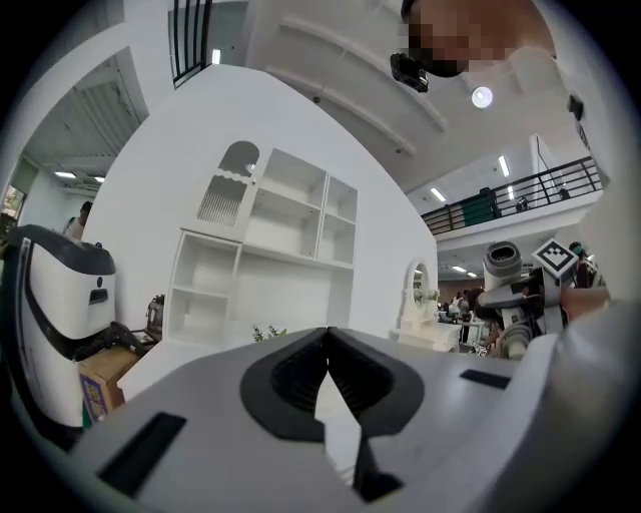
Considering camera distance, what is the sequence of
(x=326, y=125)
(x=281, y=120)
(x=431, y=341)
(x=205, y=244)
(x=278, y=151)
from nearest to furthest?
(x=205, y=244) < (x=278, y=151) < (x=431, y=341) < (x=281, y=120) < (x=326, y=125)

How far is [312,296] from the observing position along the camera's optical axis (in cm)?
111.9

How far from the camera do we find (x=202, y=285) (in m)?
0.78

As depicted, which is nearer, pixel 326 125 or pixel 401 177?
pixel 326 125

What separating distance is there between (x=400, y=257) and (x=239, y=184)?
1.66 m

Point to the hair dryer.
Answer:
(505, 263)

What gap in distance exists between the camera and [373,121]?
140.06 inches

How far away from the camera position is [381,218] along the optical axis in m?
1.55

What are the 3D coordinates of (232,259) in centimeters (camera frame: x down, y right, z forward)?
(2.7, -57.7, 89.0)

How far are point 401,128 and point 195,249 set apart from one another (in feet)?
19.28

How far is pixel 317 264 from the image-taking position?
975 mm

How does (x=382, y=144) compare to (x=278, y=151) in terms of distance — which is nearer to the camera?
(x=278, y=151)

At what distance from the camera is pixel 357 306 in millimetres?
1235

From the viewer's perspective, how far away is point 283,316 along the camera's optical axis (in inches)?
39.13

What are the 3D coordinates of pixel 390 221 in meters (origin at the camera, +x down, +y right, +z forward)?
(-0.377, 0.770, 1.623)

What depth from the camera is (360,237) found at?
135.3 cm

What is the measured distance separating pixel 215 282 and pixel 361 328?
118.4 centimetres

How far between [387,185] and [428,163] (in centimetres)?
399.8
